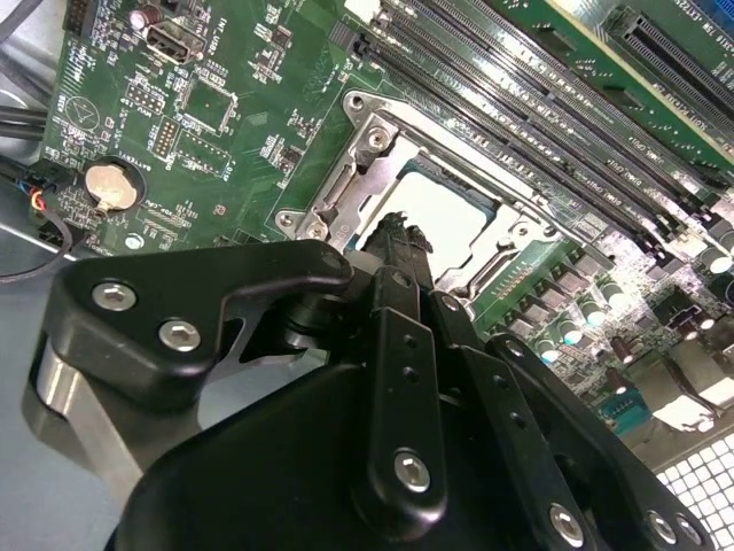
Prompt: distance camera the silver cpu cover @ 373,145
Reply in plain English.
Response: The silver cpu cover @ 373,145 sits about 6.4 inches away.

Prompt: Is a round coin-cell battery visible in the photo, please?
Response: Yes, at the left.

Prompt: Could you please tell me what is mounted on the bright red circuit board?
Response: The circuit board is green, not red.

Prompt: Which is closer: point 23,70, point 385,251? Reply in plain English.
Response: point 385,251

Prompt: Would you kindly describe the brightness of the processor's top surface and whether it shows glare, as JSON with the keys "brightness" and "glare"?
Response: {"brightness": "very bright, nearly white", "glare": true}

